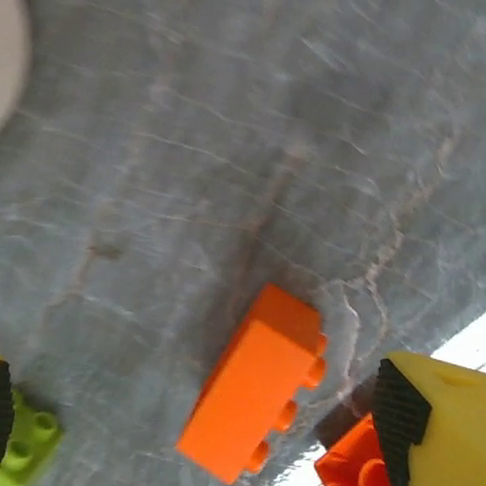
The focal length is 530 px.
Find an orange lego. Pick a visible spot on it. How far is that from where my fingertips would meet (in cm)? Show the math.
Where the fingertips would meet: pixel (191, 375), depth ≈ 9.3 cm
Orange lego: pixel (272, 356), depth ≈ 14.2 cm
Forward = object depth − fingertip depth = 14.2 − 9.3 = 4.9 cm
Right of the fingertips ≈ 2.2 cm
Down from the fingertips ≈ 1.3 cm
Distance = √(forward² + right² + down²) = √(4.9² + 2.2² + 1.3²) = 5.5 cm
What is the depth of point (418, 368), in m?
0.081
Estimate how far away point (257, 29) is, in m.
0.162
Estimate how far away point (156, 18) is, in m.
0.170
